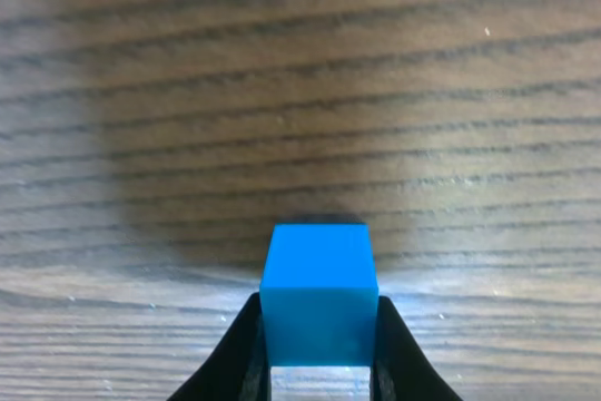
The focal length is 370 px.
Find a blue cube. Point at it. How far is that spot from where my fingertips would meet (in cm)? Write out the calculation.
Where the fingertips would meet: pixel (325, 316), depth: about 9.9 cm
Blue cube: pixel (319, 284), depth: about 7.7 cm
Ahead = object depth - fingertip depth = 7.7 - 9.9 = -2.2 cm
Right of the fingertips: about -0.1 cm
Down from the fingertips: about -1.3 cm
Total distance = sqrt(ahead^2 + right^2 + down^2) = sqrt((-2.2)^2 + (-0.1)^2 + (-1.3)^2) = 2.6 cm
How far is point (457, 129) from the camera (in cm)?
9.2
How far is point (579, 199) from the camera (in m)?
0.10
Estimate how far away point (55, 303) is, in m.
0.11
